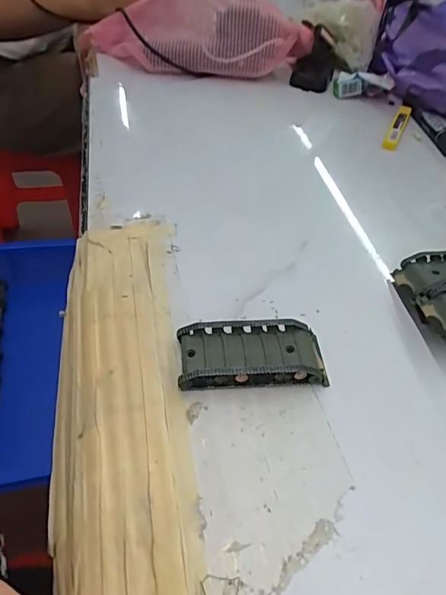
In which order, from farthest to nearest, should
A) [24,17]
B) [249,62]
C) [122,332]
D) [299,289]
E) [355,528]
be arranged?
[24,17]
[249,62]
[299,289]
[122,332]
[355,528]

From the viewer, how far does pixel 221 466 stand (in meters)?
0.259

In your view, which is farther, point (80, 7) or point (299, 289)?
point (80, 7)

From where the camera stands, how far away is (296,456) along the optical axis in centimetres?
27.0

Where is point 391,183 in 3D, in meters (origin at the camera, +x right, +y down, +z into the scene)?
(0.255, -0.172, 0.689)

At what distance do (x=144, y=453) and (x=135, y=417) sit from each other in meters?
0.023

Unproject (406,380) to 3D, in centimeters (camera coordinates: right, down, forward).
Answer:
(12.5, 5.6, 30.9)

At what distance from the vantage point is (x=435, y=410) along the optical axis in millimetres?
297

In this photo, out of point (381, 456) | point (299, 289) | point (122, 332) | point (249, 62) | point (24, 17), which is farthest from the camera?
point (24, 17)

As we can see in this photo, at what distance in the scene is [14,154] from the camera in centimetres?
98.5

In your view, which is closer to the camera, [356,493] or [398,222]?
[356,493]

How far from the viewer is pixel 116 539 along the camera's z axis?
0.746 ft

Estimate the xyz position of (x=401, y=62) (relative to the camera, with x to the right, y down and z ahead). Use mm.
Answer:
(242, -319, 617)

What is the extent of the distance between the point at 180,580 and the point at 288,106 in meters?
0.612

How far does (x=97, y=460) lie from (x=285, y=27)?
1.855 ft

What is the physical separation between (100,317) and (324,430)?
168 mm

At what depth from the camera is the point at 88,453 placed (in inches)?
10.01

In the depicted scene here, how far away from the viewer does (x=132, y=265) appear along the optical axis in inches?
14.22

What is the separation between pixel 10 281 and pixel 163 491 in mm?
609

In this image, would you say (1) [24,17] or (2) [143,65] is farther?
(1) [24,17]

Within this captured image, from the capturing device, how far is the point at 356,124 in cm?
65.0

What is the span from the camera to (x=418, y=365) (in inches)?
12.51
